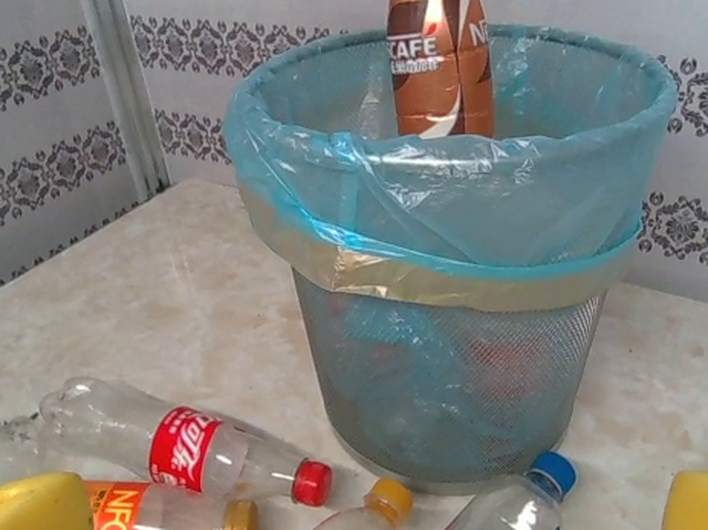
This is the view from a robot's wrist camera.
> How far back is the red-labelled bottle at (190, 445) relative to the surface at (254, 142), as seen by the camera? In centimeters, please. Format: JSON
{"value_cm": 10.4}
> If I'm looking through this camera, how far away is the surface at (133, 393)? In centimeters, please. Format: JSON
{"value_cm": 50.9}
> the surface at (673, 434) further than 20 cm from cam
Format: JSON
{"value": true}
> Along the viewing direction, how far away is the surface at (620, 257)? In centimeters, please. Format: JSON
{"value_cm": 32.8}
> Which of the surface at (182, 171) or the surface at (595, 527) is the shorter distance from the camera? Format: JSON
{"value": "surface at (595, 527)"}
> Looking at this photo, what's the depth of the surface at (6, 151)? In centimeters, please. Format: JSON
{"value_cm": 77.4}
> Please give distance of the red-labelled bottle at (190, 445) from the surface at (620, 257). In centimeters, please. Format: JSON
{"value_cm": 31.1}
